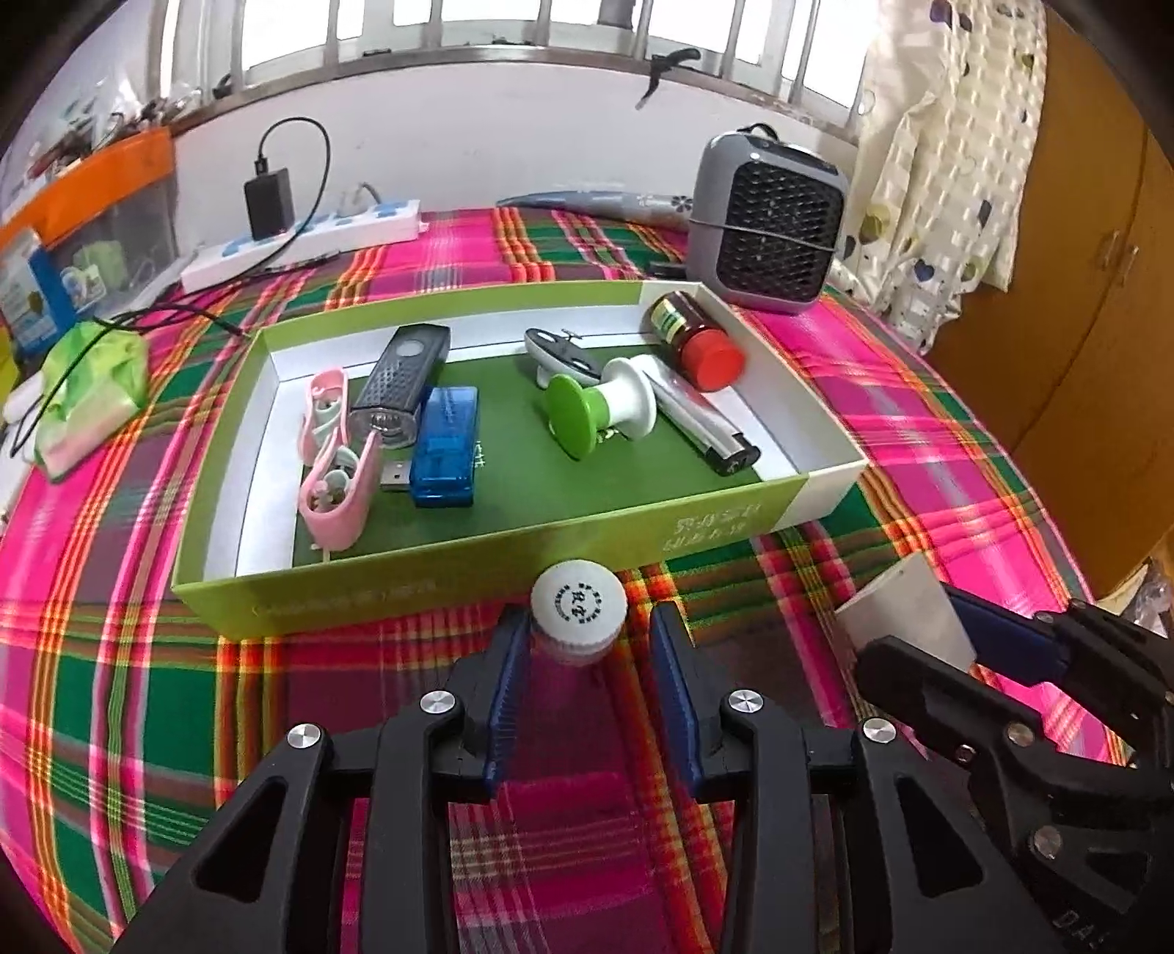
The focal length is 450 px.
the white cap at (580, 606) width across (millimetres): 26
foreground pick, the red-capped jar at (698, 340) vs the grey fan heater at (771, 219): red-capped jar
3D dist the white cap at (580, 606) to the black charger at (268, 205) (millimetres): 444
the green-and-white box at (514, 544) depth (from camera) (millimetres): 115
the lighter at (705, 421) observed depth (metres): 0.187
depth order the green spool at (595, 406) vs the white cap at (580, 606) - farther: green spool
